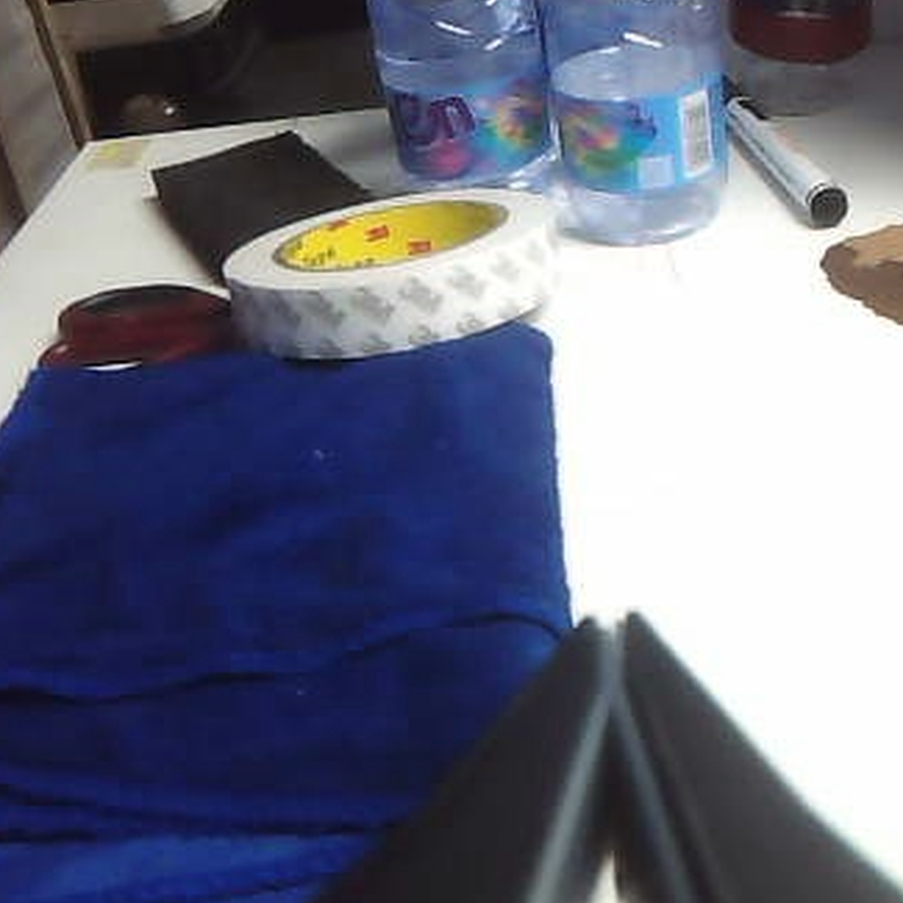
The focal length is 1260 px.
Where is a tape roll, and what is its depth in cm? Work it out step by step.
Position in the image: (409, 270)
Endpoints: (235, 309), (553, 241)
Apparent span = sqrt((553 - 235)^2 + (309 - 241)^2) = 325 px
Physical span: about 11.1 cm
Distance = focal length * physical span / apparent span = 1260 * 11.1 / 325 = 43.0 cm
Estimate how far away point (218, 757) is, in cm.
29.2
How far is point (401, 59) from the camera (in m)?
0.502
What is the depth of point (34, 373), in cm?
43.6
